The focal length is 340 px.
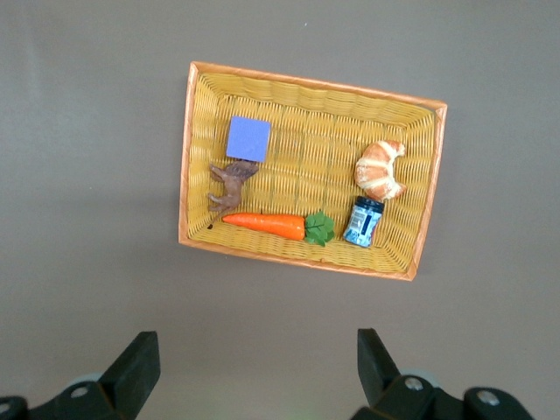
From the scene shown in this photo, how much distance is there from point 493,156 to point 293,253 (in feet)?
1.258

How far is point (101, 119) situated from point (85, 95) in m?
0.046

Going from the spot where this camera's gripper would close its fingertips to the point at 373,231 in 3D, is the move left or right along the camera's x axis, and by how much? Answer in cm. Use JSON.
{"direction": "right", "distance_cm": 16.3}

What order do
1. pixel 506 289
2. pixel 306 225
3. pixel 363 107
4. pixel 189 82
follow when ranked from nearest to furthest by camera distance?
1. pixel 189 82
2. pixel 363 107
3. pixel 306 225
4. pixel 506 289

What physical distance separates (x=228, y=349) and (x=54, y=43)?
0.615 metres

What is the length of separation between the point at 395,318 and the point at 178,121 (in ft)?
1.733

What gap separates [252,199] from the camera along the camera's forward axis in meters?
0.594

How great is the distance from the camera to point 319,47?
1.823ft

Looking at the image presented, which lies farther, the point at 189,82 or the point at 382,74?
the point at 382,74

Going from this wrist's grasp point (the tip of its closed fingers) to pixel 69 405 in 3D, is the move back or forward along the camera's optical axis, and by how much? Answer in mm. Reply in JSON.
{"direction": "back", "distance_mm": 68}

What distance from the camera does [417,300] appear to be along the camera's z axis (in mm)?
624

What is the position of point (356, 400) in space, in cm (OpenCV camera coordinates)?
(14.6, 36.9, 65.7)

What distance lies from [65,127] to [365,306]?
0.622 metres

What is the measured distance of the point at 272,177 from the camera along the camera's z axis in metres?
0.588

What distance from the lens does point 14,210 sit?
0.604 metres

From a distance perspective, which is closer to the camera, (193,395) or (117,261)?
(117,261)

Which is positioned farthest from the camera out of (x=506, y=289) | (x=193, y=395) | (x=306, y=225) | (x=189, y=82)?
(x=193, y=395)

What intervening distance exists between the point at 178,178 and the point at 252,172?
0.443ft

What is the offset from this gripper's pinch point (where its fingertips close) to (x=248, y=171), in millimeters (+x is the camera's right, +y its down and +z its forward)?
(-44, -125, 400)

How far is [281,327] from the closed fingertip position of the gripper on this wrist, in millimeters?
496

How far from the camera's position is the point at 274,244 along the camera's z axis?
577 mm

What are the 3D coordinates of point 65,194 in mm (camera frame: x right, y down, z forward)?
(-387, -30, 599)

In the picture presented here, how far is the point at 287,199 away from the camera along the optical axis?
0.594 m

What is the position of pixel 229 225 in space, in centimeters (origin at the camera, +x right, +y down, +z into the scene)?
(-9.2, 2.4, 59.4)

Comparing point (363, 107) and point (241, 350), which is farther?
point (241, 350)

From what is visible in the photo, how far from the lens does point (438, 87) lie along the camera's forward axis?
563 mm

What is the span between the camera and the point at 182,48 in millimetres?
558
